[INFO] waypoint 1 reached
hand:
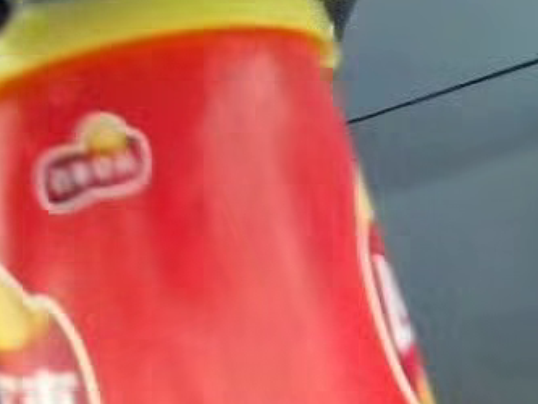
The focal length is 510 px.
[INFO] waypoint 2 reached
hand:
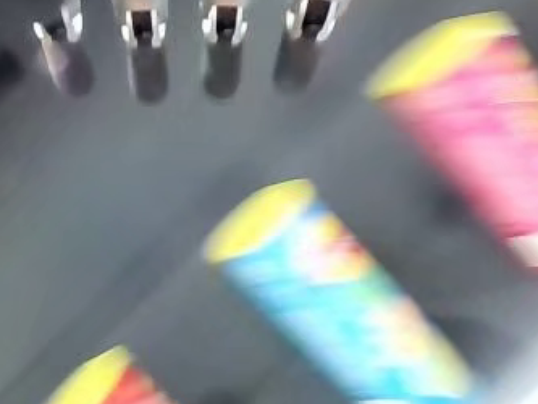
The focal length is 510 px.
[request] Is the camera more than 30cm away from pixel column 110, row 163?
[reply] yes
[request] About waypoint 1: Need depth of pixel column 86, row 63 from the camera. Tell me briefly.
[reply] 7.2cm, roughly.
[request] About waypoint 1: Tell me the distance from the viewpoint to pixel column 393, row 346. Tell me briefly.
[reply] Around 8.5cm.
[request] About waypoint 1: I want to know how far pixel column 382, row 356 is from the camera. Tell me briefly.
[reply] Roughly 8.3cm.
